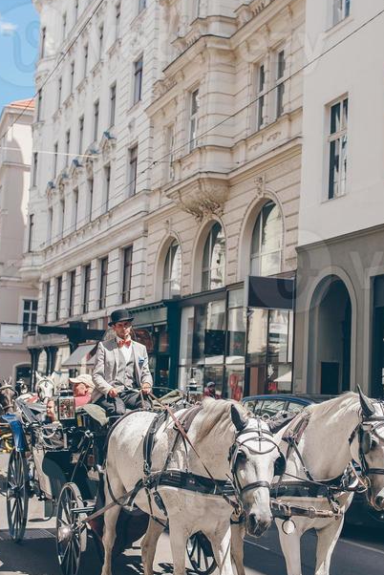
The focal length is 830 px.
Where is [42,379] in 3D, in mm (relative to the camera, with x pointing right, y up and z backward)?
(-3026, -1866, -16950)

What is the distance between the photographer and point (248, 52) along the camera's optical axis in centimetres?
2396

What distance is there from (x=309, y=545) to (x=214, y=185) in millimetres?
14884

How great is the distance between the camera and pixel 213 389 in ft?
72.8

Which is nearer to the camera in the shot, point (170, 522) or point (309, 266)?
point (170, 522)

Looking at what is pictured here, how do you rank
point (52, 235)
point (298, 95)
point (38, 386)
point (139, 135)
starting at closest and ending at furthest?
point (38, 386), point (298, 95), point (139, 135), point (52, 235)

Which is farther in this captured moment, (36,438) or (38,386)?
(38,386)

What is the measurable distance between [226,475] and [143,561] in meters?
1.51

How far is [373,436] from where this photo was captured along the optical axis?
5.93 meters

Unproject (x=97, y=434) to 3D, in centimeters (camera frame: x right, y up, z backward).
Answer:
(-93, -145, -827)

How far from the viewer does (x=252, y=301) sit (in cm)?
1974

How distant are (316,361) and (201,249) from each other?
7.90 metres

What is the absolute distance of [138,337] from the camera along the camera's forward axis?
95.7 ft

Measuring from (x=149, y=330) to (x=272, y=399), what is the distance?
53.4 ft

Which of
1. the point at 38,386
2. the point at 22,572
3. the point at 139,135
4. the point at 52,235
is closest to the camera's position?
the point at 22,572

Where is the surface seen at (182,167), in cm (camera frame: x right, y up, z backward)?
(-28, 377, -2622)

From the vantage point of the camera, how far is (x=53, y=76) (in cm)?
4799

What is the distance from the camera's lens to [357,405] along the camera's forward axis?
6193mm

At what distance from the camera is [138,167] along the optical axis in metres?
31.9

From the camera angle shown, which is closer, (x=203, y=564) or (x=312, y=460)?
(x=312, y=460)

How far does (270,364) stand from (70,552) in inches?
551

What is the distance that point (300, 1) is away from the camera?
2124 cm

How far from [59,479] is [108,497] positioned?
1.38 meters
